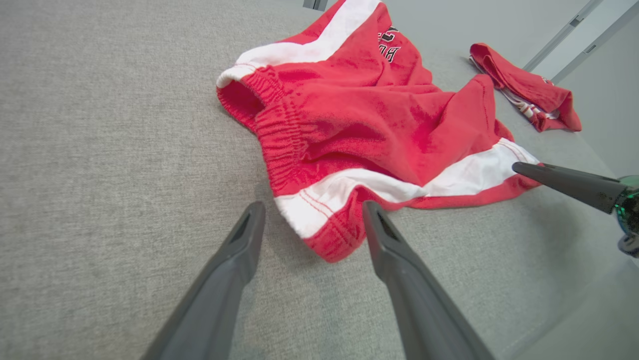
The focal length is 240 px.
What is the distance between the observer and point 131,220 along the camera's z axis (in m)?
0.12

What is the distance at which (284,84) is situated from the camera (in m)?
0.17

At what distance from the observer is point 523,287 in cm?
20.0

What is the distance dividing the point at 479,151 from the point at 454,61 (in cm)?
27.1

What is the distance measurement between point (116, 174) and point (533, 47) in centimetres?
139.9

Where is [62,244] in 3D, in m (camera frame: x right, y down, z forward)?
(-0.118, 0.025, 0.109)

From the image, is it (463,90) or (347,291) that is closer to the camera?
(347,291)

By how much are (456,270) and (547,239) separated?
14.2 cm

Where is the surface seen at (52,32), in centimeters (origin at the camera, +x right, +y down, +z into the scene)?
(-20.4, -12.2, 17.4)

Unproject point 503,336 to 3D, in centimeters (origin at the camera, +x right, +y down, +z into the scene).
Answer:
(13.7, 10.7, 17.3)

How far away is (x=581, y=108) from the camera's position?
89.4 centimetres

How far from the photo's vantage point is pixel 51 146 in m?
0.13

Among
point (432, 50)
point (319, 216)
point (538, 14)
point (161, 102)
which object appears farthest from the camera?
point (538, 14)

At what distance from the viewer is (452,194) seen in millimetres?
199

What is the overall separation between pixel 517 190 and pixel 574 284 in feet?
0.35

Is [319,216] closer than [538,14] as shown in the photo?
Yes

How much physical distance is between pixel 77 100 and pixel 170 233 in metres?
0.11

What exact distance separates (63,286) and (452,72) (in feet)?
1.55

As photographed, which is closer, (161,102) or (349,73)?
(161,102)

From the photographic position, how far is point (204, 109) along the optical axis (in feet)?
0.57

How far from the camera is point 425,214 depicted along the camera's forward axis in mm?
193

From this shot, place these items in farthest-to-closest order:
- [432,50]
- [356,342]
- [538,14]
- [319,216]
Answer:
[538,14] → [432,50] → [356,342] → [319,216]

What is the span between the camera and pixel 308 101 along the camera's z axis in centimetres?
10.9
